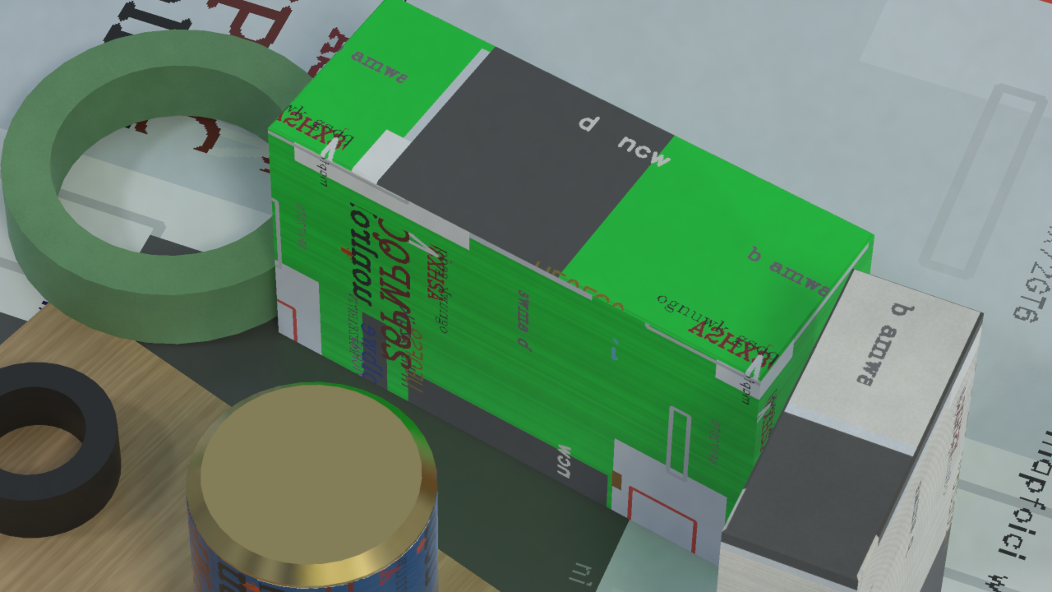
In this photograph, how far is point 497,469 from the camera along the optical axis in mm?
1285

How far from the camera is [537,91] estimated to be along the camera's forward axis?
4.097 feet

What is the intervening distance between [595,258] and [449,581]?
0.371 feet

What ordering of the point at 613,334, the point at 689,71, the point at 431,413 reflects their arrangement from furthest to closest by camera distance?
the point at 689,71, the point at 431,413, the point at 613,334

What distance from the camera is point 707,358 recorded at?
46.95 inches

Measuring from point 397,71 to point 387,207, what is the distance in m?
0.045

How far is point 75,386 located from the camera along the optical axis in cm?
127.7

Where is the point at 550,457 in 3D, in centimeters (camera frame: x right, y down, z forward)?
(0.7, 4.8, 127.5)

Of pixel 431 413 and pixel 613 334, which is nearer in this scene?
pixel 613 334

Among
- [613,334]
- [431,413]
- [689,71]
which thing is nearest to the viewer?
[613,334]

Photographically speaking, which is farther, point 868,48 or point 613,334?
point 868,48

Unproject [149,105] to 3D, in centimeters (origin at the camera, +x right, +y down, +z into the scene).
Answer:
(-11.9, -6.0, 136.1)

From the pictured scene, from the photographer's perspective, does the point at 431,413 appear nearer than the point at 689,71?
Yes

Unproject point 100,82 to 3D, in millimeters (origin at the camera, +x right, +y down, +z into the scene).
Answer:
(-132, -66, 1344)

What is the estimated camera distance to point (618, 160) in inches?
48.54

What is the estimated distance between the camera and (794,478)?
1.079 meters

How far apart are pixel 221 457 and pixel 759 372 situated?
0.155 meters

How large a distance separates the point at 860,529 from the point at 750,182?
0.603ft

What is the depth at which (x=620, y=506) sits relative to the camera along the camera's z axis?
127.2cm

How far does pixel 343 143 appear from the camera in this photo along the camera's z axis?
1.236 meters

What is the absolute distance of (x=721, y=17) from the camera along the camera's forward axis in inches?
55.02

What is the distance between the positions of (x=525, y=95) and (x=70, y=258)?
154 millimetres

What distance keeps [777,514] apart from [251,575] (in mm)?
142
